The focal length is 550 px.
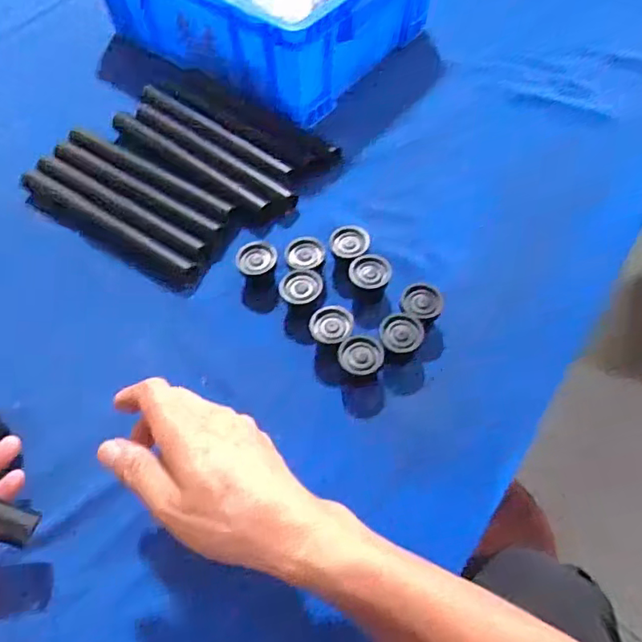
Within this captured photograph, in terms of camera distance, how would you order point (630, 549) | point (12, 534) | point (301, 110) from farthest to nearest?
point (630, 549), point (301, 110), point (12, 534)

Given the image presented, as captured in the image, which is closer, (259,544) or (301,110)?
(259,544)

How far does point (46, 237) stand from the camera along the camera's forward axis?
55.1 cm

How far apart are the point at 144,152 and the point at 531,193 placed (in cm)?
39.1

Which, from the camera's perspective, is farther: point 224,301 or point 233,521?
point 224,301

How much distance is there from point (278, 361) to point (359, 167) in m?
0.233

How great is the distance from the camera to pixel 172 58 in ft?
2.092

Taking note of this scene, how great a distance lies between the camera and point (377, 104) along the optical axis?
2.068 ft

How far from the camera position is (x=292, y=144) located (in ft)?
1.888

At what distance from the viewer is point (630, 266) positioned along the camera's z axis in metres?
1.300

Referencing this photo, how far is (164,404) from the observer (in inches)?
12.81

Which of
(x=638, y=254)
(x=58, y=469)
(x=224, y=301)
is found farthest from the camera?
(x=638, y=254)

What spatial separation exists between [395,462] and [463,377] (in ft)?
0.297

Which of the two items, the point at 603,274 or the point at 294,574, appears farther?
the point at 603,274

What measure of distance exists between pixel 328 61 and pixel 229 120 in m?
0.124

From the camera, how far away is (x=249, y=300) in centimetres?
50.8

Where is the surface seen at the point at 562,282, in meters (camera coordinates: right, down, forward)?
(0.206, -0.033, 0.472)

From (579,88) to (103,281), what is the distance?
51.8cm

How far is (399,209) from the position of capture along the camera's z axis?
1.806 ft

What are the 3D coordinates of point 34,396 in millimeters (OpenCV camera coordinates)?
(-247, 65, 477)

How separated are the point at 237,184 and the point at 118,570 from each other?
35.3cm

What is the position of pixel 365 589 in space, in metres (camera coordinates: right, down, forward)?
(0.023, 0.141, 0.291)

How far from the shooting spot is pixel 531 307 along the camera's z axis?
18.57 inches
